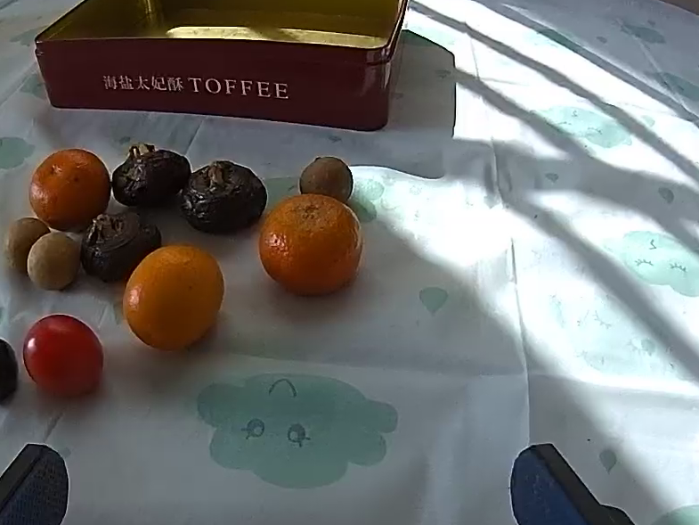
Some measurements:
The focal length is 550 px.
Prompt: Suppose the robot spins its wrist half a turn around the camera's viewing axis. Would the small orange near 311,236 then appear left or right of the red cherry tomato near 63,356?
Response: Left

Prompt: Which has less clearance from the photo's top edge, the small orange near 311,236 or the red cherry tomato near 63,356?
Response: The small orange

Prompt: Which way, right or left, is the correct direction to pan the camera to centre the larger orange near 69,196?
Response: Left

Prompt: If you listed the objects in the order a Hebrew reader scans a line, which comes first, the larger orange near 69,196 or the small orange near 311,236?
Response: The small orange

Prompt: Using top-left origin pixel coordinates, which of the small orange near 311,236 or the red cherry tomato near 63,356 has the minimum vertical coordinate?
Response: The small orange

